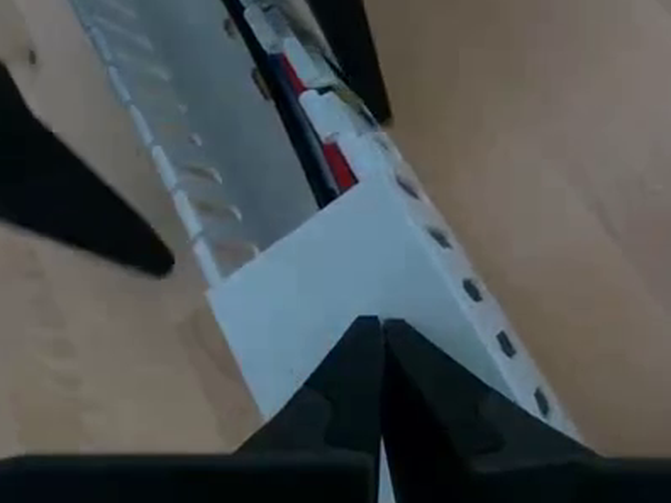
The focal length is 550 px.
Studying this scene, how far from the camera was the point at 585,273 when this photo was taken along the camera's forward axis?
0.15 m

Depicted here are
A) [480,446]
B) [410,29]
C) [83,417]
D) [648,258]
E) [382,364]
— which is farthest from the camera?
[83,417]

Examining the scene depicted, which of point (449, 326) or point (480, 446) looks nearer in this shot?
point (480, 446)

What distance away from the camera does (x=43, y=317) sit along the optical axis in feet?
0.72

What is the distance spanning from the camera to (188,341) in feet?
0.63

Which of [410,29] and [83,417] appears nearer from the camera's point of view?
[410,29]

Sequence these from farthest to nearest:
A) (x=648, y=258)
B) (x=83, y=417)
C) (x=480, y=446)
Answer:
(x=83, y=417) → (x=648, y=258) → (x=480, y=446)

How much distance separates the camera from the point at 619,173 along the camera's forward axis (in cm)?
14.6

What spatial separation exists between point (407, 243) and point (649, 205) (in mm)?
77

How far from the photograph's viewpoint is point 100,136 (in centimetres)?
21.6

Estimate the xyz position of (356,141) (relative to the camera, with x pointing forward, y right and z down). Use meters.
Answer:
(0.114, 0.004, -0.023)

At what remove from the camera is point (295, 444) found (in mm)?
61

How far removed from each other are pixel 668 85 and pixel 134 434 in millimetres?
201

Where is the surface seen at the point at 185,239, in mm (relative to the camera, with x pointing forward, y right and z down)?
(197, -54, -4)

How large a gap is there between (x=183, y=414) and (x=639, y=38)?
181 millimetres

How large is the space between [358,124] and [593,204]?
0.07 meters

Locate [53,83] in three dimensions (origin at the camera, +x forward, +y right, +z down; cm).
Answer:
(22.8, -11.9, -7.1)

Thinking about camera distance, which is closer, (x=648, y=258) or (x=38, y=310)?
(x=648, y=258)

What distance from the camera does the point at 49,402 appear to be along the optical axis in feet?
0.71

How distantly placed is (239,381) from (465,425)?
0.13 m

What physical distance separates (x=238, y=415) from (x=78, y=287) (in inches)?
3.38

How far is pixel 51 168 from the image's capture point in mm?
131

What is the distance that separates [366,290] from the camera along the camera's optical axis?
0.11 meters
